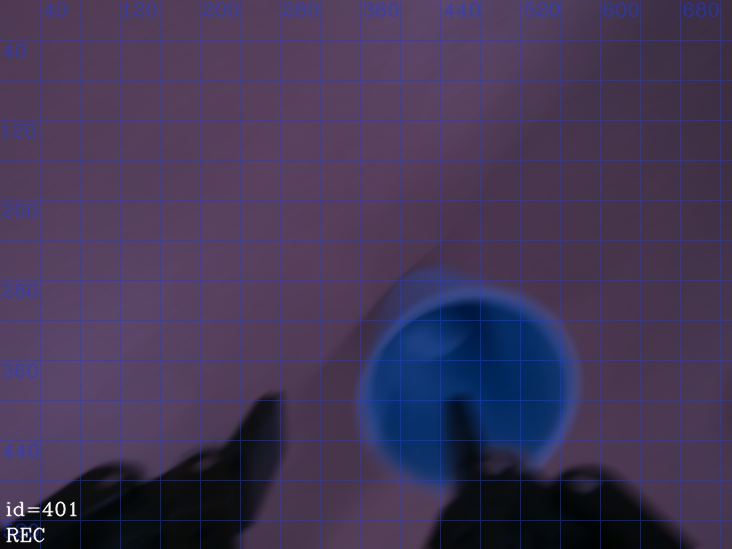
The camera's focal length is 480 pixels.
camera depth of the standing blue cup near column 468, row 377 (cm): 25.6
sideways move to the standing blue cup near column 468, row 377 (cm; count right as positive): 5.1
